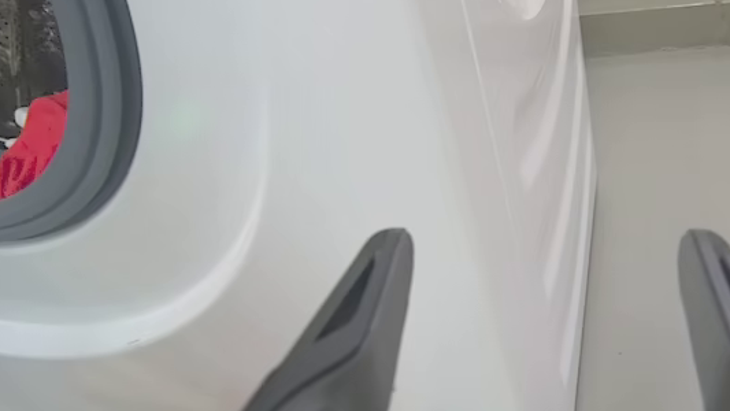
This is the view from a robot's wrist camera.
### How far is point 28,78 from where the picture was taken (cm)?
72.5 cm

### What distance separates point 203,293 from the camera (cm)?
40.5 cm

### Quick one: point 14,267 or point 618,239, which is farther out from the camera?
Point 618,239

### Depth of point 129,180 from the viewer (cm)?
38.5 cm

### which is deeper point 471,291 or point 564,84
Point 564,84

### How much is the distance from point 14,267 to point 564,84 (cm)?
42.7 cm

